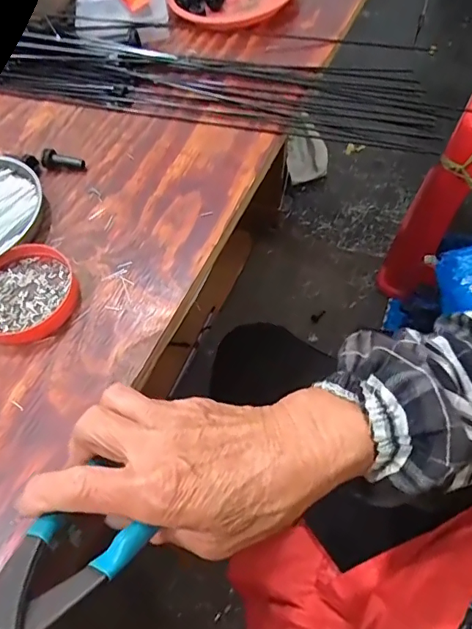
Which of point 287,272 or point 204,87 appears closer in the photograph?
point 204,87

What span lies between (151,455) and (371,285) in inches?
43.83

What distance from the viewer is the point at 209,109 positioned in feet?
1.593

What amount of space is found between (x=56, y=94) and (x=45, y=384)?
1.086ft

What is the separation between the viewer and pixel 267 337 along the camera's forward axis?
0.616 m

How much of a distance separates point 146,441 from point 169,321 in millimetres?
132

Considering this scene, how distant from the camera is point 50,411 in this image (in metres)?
0.338

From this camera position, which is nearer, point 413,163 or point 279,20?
point 279,20

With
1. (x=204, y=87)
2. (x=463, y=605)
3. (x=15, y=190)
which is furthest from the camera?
(x=204, y=87)

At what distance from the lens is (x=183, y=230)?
413 millimetres

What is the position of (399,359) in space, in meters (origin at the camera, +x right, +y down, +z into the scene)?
(0.092, 0.025, 0.276)

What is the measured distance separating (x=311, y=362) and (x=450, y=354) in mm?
322

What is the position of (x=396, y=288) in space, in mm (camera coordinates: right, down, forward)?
(402, -64, 1223)

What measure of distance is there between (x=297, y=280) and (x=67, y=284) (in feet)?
3.122

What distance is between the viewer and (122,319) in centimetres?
36.8

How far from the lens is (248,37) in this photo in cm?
54.1

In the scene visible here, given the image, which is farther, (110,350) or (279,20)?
(279,20)

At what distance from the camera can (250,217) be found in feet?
4.137

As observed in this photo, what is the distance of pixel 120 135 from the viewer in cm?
47.5

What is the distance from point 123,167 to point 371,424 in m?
0.327

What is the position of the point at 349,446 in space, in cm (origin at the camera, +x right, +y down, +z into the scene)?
(5.7, 6.7, 25.1)

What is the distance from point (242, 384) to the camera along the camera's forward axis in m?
0.603

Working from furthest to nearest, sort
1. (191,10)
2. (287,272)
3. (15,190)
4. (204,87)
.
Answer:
1. (287,272)
2. (191,10)
3. (204,87)
4. (15,190)
